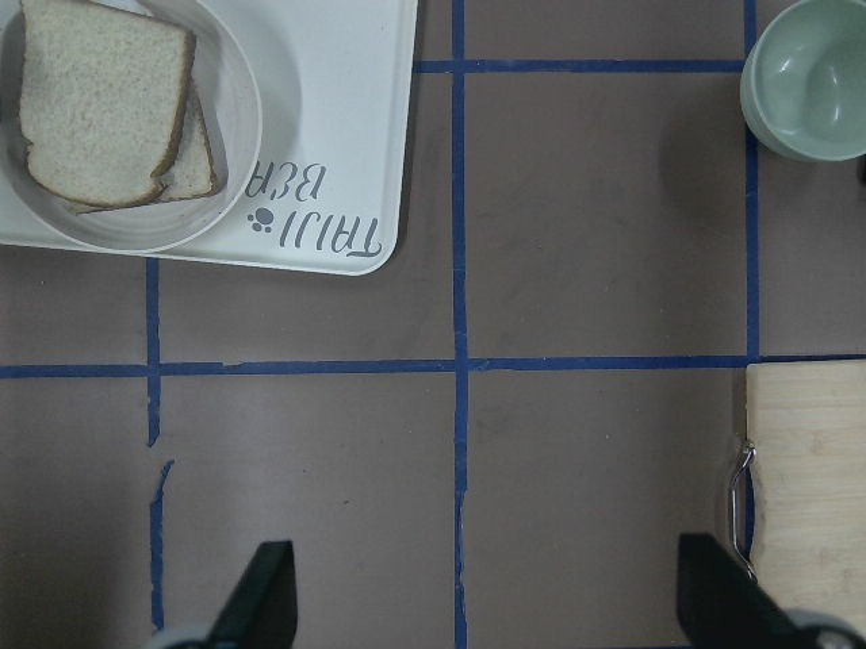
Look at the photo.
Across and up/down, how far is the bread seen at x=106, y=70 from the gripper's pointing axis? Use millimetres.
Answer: 247 millimetres left and 205 millimetres up
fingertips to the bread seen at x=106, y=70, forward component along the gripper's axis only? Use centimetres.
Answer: 30.8 centimetres
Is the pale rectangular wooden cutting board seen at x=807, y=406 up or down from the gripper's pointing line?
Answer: down
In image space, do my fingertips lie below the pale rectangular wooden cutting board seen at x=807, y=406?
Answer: yes
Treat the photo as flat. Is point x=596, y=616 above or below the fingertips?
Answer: below
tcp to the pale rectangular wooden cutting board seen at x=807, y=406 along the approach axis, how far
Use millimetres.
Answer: 332 millimetres
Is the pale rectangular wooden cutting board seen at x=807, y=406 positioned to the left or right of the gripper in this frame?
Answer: right
